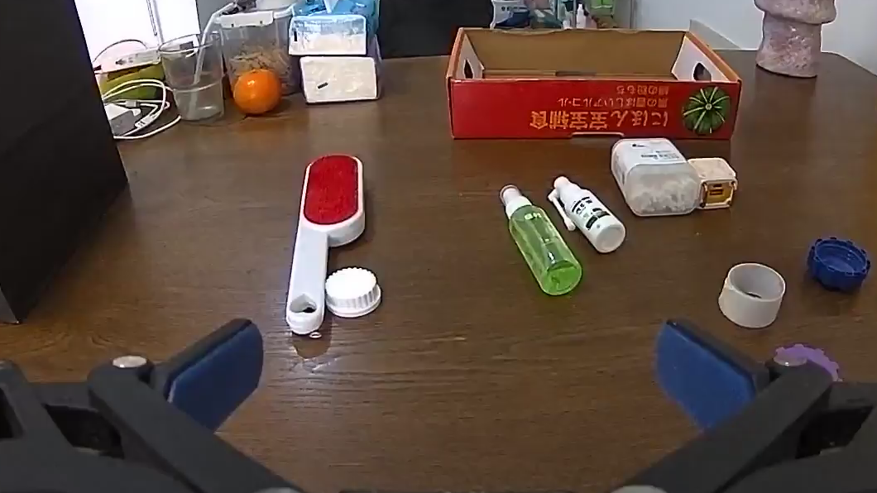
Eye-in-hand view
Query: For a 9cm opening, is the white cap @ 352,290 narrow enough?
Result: Yes.
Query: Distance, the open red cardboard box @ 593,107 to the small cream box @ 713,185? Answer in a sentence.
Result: It comes to 17.7cm.
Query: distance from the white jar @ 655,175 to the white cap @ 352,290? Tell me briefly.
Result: roughly 27.4cm
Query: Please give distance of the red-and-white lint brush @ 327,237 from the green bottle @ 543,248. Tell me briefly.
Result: Roughly 17.4cm in a straight line.
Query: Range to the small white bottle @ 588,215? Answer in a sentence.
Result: The depth is 49.3cm.
